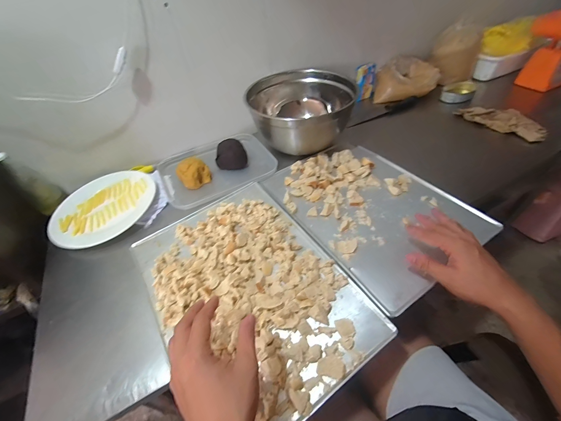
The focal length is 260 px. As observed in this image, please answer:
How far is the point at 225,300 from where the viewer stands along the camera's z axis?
0.446 meters

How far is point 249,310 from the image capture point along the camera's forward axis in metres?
0.433

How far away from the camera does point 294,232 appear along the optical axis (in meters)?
0.560

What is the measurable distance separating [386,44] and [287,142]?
46.52 inches

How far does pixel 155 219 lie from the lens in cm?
63.5

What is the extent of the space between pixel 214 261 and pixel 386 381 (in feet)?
1.495

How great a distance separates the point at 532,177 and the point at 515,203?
0.583 feet

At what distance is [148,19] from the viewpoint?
23.26 inches

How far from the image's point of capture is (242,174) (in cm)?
73.6

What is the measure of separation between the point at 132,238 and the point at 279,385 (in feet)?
1.564

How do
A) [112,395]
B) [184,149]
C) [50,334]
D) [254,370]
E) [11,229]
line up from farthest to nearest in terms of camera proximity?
1. [184,149]
2. [11,229]
3. [50,334]
4. [112,395]
5. [254,370]

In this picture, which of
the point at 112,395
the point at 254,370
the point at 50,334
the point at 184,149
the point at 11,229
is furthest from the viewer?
the point at 184,149

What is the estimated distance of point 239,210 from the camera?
595 millimetres

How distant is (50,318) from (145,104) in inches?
21.02

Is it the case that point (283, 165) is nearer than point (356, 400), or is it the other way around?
point (356, 400)

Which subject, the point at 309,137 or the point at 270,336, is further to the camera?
the point at 309,137

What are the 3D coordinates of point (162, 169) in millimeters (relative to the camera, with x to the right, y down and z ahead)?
(-357, -124, 773)

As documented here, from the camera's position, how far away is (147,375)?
15.78 inches

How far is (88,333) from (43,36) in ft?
2.083

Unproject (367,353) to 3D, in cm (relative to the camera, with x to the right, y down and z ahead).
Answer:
(13.5, 22.1, 39.4)

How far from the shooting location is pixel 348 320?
425 millimetres

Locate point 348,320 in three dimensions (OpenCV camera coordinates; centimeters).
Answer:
(11.2, 18.3, 42.5)

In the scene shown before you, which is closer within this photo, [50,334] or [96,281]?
[50,334]
